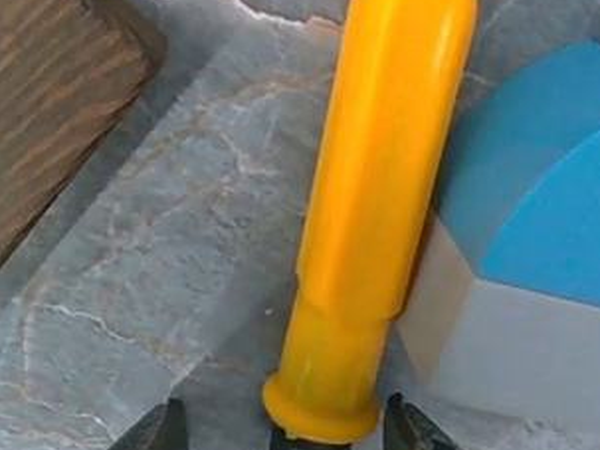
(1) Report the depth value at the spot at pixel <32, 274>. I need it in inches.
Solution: Approximately 5.4 inches
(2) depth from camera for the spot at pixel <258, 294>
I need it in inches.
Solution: Approximately 5.6 inches
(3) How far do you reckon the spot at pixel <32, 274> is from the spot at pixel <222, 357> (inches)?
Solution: Approximately 1.3 inches
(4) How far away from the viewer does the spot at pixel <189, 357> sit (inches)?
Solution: Approximately 5.7 inches
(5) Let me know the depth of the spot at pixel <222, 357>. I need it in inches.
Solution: Approximately 5.7 inches
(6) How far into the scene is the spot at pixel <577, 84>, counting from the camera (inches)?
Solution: Approximately 4.6 inches
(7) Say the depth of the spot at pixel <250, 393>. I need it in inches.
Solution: Approximately 5.9 inches
